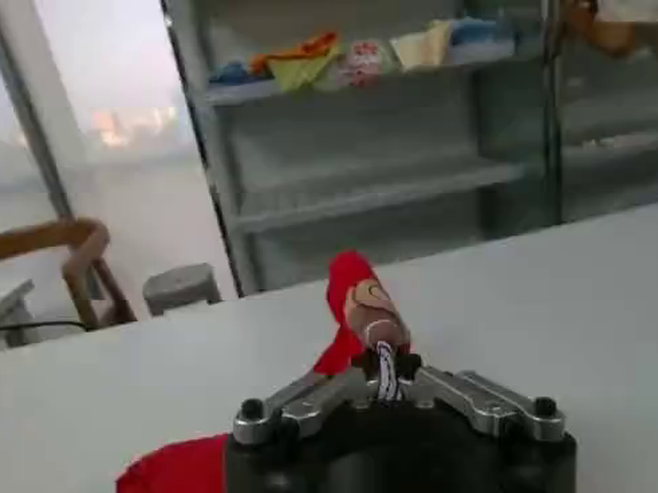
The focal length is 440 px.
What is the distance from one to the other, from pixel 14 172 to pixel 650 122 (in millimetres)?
2409

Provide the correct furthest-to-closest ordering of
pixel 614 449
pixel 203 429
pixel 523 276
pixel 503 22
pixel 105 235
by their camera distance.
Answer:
pixel 105 235 > pixel 503 22 > pixel 523 276 > pixel 203 429 > pixel 614 449

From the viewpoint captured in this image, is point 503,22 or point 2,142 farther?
point 2,142

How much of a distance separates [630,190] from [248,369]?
162.4 centimetres

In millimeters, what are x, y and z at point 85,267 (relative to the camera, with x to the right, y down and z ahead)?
(-714, 62, 1343)

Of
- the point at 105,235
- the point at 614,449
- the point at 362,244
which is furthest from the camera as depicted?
the point at 362,244

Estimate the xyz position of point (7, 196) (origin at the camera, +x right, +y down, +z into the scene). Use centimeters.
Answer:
(-123.3, -19.3, 177.7)

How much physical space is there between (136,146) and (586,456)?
5.991ft

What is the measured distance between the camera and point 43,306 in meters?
1.85

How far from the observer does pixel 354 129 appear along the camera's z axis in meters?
1.61

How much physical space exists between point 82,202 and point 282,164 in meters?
0.84

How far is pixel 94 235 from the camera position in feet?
4.76

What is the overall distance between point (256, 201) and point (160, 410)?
1105 millimetres

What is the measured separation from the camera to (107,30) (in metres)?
1.63

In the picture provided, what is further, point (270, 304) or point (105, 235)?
point (105, 235)

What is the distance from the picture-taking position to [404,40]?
1.22 m

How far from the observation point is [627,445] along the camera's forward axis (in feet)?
0.90

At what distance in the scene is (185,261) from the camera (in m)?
1.92

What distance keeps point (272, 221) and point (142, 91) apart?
0.85m

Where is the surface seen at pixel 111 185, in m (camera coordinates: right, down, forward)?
(-0.853, -0.240, 1.804)

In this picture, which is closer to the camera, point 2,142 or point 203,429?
point 203,429

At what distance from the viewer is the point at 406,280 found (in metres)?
0.58

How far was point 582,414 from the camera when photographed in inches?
12.03
